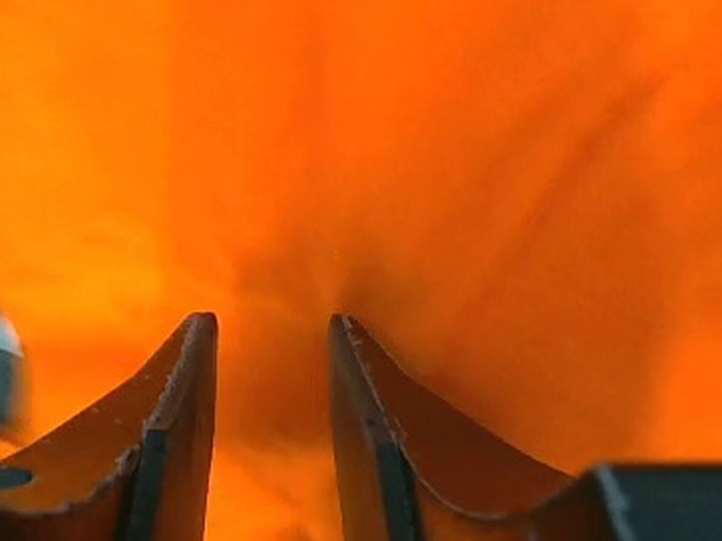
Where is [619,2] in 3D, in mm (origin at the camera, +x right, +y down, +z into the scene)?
(44, -46, 136)

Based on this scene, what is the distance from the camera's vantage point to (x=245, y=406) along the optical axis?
0.570 ft

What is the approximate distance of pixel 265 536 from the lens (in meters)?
0.183

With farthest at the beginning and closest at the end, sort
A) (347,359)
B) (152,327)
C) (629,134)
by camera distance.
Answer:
(152,327) → (629,134) → (347,359)

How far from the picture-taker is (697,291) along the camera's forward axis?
150 mm

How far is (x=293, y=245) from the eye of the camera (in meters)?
0.160

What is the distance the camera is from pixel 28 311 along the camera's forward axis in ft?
0.573

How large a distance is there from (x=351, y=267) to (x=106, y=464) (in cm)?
8.7

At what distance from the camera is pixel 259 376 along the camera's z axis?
0.171m

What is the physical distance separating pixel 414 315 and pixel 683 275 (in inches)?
1.98

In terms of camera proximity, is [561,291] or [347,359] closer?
[347,359]

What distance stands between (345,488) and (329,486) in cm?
5.9

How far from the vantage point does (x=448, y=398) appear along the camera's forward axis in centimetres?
16.5

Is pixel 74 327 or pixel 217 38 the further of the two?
pixel 74 327

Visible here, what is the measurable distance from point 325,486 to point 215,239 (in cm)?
6.1

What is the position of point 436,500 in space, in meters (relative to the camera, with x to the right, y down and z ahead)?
(0.006, 0.019, 0.067)

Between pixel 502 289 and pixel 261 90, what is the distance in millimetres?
61

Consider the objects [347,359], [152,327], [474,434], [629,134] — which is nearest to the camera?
[474,434]

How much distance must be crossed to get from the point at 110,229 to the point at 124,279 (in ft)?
0.038

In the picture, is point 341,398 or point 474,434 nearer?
point 474,434

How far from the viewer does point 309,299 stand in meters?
0.164

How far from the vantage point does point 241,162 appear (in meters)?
0.155

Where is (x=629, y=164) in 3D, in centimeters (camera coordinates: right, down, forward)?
(4.8, -1.9, 14.5)
